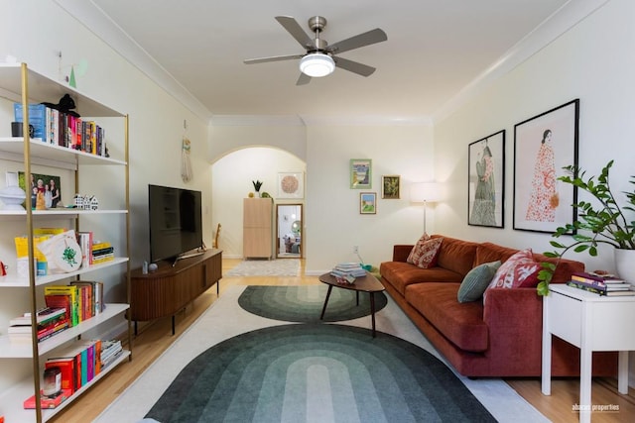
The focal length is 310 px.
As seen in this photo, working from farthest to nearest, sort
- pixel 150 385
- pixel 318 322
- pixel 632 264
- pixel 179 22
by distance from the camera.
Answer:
pixel 318 322
pixel 179 22
pixel 150 385
pixel 632 264

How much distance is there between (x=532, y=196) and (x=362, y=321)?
2053 mm

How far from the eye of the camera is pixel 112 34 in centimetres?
266

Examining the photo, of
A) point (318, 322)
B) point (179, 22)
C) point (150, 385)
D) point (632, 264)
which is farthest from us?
point (318, 322)

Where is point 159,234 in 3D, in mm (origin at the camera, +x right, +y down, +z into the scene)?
(-1570, 226, 3043)

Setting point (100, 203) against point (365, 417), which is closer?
point (365, 417)

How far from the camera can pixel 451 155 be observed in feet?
15.1

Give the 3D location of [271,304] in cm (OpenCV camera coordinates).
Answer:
(-58, 117, 383)

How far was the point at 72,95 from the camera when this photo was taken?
1988 millimetres

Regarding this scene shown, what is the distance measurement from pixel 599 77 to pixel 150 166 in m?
4.10

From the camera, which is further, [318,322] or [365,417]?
[318,322]

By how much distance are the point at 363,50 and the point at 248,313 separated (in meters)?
3.06

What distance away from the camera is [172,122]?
3938mm

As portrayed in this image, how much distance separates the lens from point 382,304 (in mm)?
3834

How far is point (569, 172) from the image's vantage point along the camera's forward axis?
2.45 m

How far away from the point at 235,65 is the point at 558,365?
3849 millimetres

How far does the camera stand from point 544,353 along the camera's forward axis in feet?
6.60

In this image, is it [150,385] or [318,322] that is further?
[318,322]

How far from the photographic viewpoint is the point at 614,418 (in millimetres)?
1749

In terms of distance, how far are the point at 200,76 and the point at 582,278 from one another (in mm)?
4017

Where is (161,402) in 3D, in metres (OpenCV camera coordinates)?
(-0.96, 1.18, 1.89)

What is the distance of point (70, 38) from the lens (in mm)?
2299

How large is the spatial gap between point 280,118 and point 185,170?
73.6 inches
